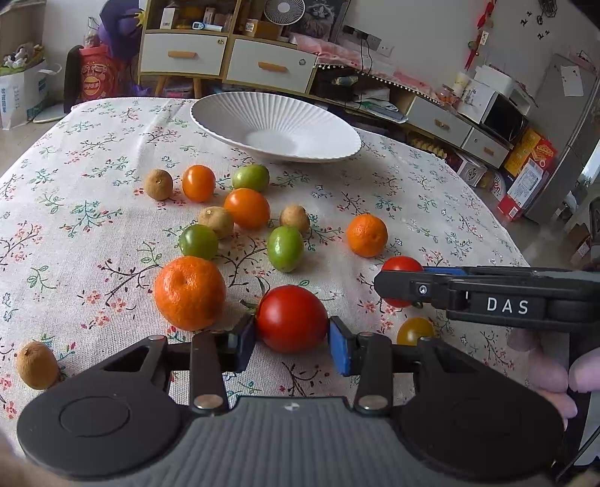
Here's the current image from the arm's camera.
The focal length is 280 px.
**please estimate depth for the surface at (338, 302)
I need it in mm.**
around 195 millimetres

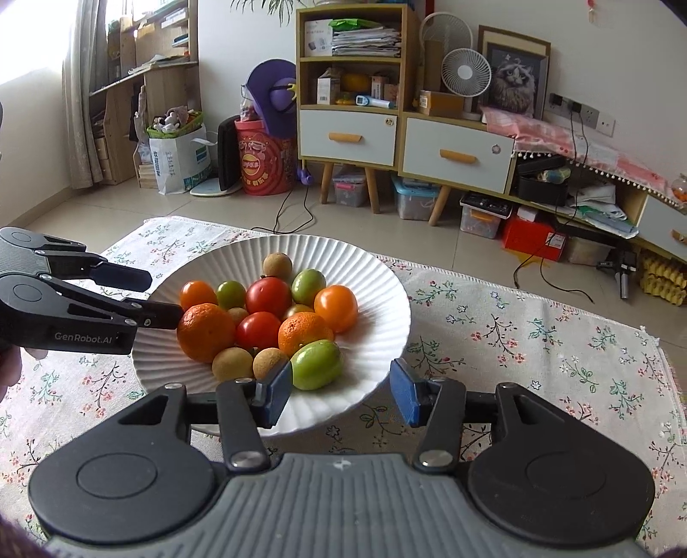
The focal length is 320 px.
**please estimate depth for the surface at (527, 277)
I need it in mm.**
around 880 millimetres

